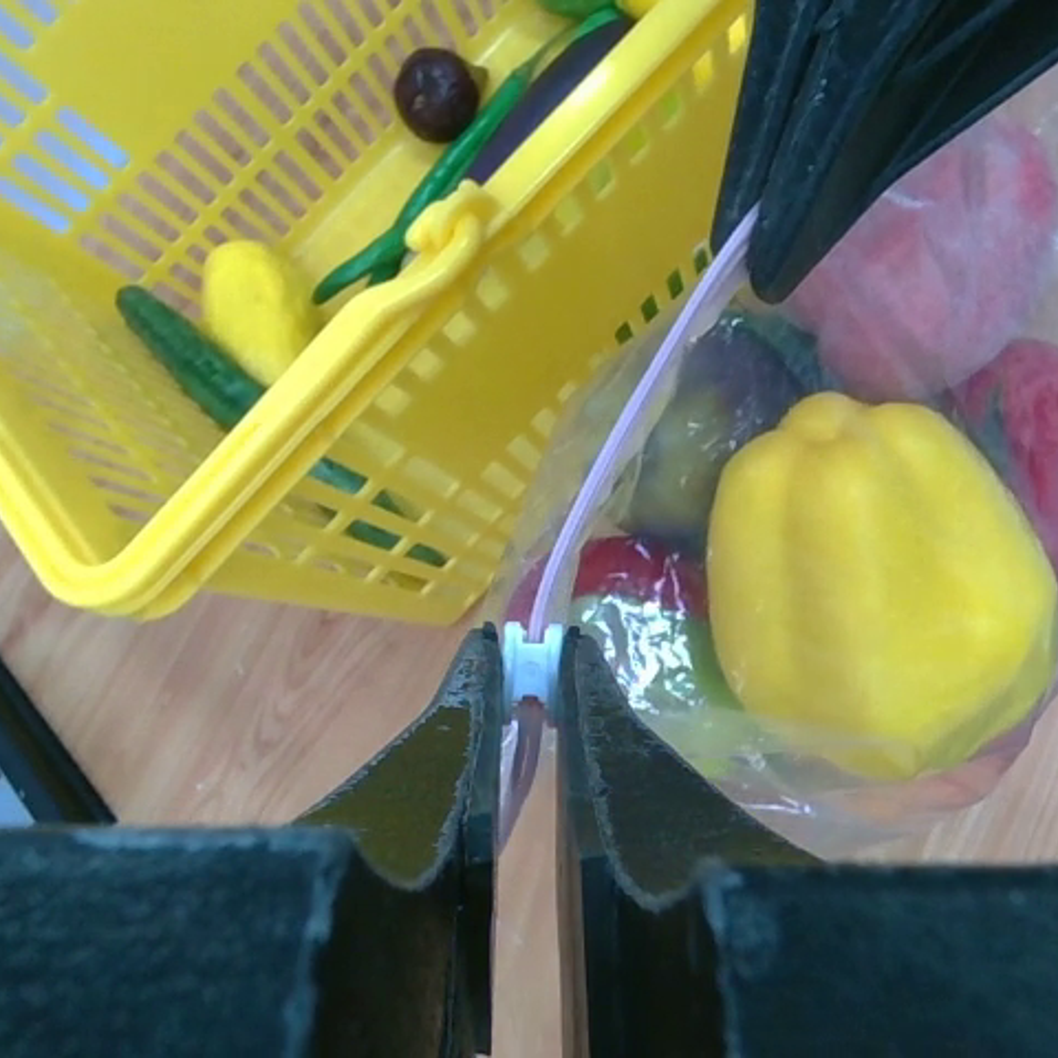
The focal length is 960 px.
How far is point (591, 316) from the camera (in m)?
0.352
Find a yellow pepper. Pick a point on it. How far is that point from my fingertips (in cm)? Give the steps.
Where the fingertips would meet: pixel (535, 650), depth: about 14.9 cm
Yellow pepper: pixel (880, 571), depth: about 20.8 cm
Forward = object depth - fingertip depth = 20.8 - 14.9 = 5.9 cm
Right of the fingertips: about 7.5 cm
Down from the fingertips: about -1.0 cm
Straight-line distance = sqrt(forward^2 + right^2 + down^2) = sqrt(5.9^2 + 7.5^2 + (-1.0)^2) = 9.6 cm
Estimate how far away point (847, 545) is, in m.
0.209
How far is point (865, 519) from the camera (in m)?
0.208
